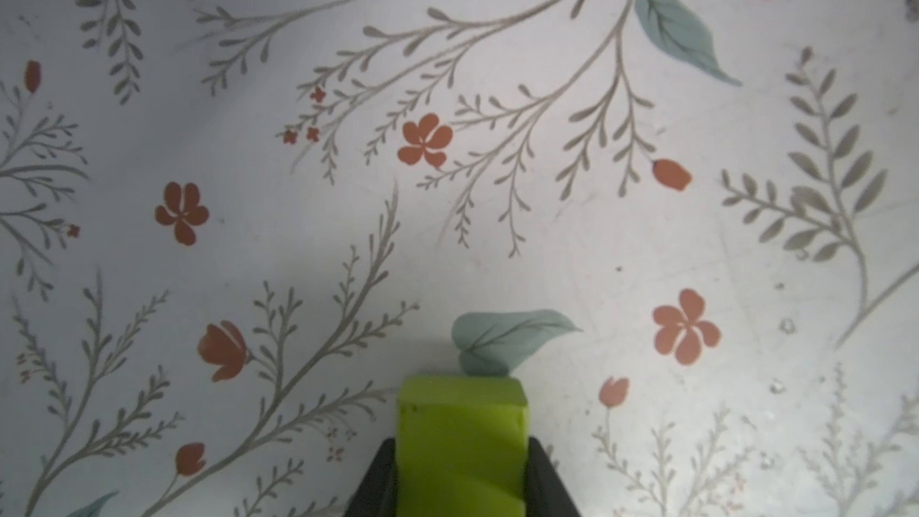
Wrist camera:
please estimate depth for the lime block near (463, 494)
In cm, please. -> 8
